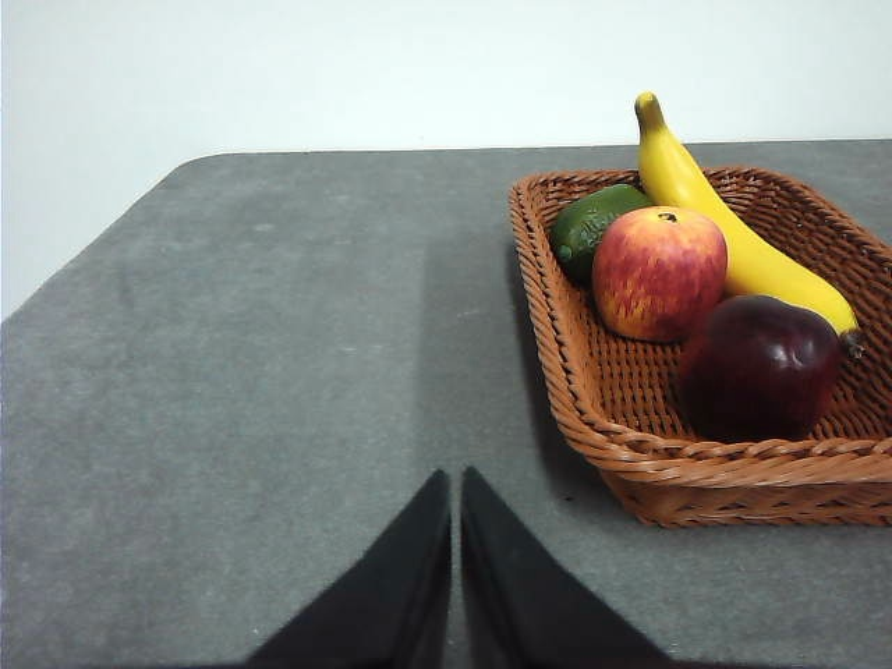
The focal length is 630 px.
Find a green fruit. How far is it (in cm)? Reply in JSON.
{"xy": [580, 223], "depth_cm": 38.8}
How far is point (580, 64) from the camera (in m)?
0.664
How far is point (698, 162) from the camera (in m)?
0.656
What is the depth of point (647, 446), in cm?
21.1
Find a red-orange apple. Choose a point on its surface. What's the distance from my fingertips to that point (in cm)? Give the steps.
Where the fingertips would meet: pixel (461, 487), depth ≈ 12.3 cm
Red-orange apple: pixel (661, 257), depth ≈ 31.9 cm
Forward = object depth − fingertip depth = 31.9 − 12.3 = 19.6 cm
Right of the fingertips ≈ 10.2 cm
Down from the fingertips ≈ -6.9 cm
Total distance = √(forward² + right² + down²) = √(19.6² + 10.2² + (-6.9)²) = 23.1 cm
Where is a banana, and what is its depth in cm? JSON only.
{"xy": [760, 271], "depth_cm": 34.6}
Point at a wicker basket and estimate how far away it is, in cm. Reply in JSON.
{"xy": [611, 396], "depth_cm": 31.6}
